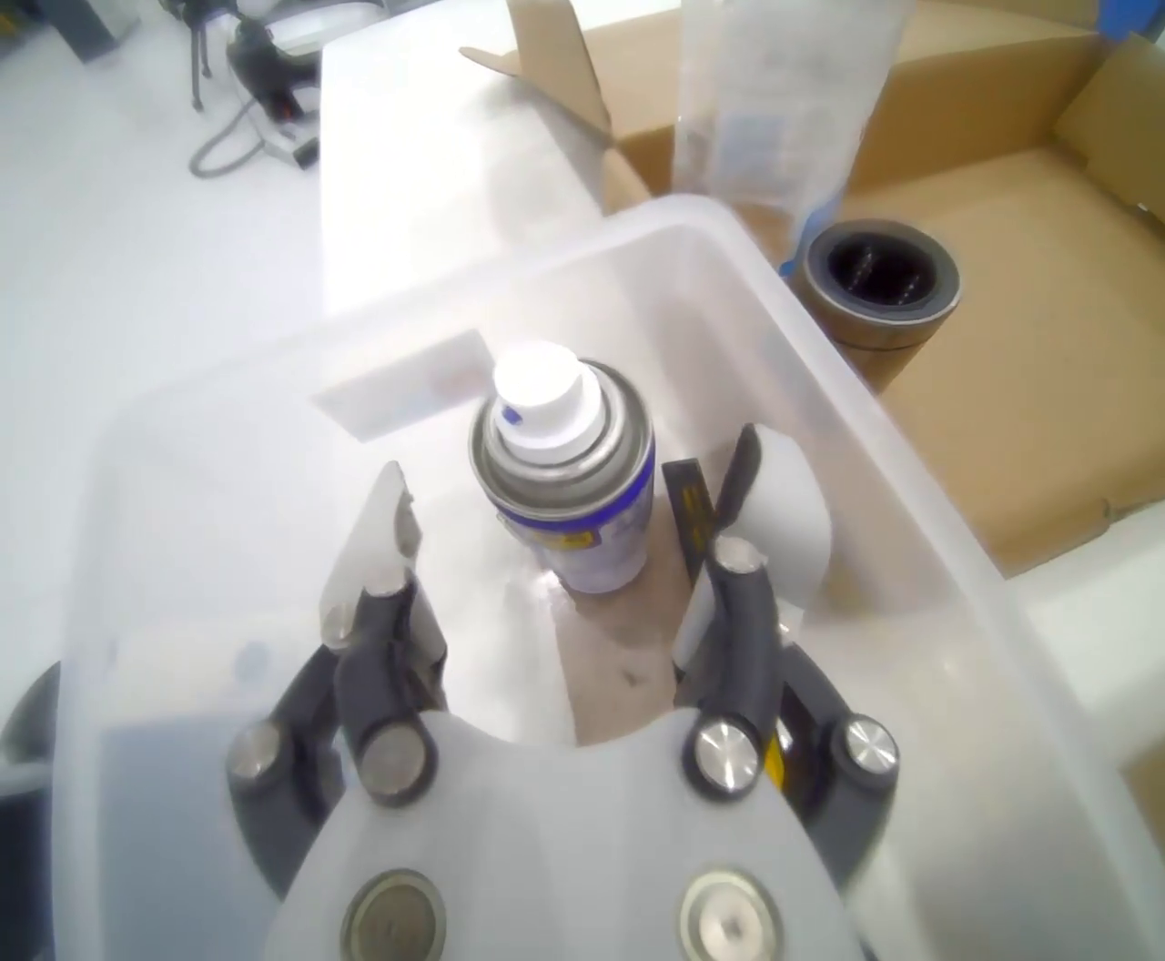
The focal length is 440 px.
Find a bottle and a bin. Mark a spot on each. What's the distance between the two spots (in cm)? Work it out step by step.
Bottle: pixel (773, 90), depth ≈ 11.2 cm
Bin: pixel (819, 362), depth ≈ 9.8 cm
Difference across the image ≈ 7.9 cm
Depth difference = 11.2 − 9.8 = 1.4 cm
Total distance = √(difference across the image² + depth difference²) = √(7.9² + 1.4²) = 8.0 cm
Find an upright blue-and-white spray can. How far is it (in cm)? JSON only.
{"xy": [584, 539], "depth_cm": 10.4}
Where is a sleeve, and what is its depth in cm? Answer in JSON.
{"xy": [877, 283], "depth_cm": 14.9}
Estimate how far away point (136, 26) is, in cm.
303.4
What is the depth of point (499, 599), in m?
0.182
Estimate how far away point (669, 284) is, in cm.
14.2
